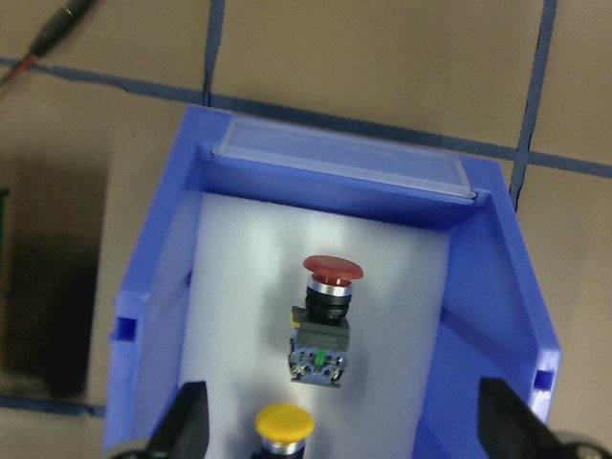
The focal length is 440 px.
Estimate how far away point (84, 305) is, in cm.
32.2
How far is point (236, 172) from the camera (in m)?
0.262
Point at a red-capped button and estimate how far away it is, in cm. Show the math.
Pixel: (330, 270)
Edges: (304, 265), (363, 276)
Apparent span = √((363 − 304)² + (276 − 265)²) = 60 px
True span ≈ 3.7 cm
Distance = focal length × true span ÷ apparent span = 440 × 3.7 ÷ 60 = 27.1 cm
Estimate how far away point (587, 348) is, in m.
0.358
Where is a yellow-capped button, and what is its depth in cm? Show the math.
Pixel: (281, 423)
Edges: (255, 424), (314, 424)
Apparent span = 314 − 255 = 59 px
True span ≈ 3.7 cm
Distance = focal length × true span ÷ apparent span = 440 × 3.7 ÷ 59 = 27.6 cm
